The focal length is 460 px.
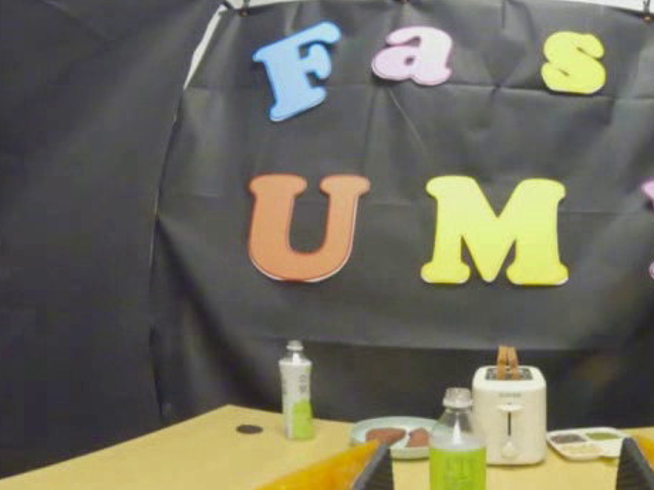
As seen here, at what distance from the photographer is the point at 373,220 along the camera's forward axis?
1122 mm

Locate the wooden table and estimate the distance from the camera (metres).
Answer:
(161, 476), 0.565 metres

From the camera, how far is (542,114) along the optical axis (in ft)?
3.471

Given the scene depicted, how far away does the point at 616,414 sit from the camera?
0.833 metres

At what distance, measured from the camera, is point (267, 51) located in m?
1.358

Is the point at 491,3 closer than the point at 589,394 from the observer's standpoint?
No

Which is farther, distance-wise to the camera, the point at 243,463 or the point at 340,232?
the point at 340,232

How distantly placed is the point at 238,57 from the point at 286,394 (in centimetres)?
116.5

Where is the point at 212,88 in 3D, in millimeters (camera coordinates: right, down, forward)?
(-402, -538, 1330)

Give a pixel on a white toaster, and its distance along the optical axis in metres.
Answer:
(509,412), 0.633 metres

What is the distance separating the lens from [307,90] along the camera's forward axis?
4.203 feet

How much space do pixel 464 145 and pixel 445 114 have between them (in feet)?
0.386

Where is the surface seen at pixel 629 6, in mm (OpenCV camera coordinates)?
(864, -935, 1054)

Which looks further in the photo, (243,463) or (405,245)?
(405,245)

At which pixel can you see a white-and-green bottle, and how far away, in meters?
(296,392), 0.849 meters

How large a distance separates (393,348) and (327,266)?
27.6 centimetres

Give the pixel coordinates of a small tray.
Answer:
(586,442)

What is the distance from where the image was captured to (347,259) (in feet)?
3.665

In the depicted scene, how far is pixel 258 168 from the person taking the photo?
1255 mm

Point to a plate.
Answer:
[397,435]

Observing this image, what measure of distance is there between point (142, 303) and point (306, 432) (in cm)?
60.4

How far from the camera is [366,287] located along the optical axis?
108.7 cm
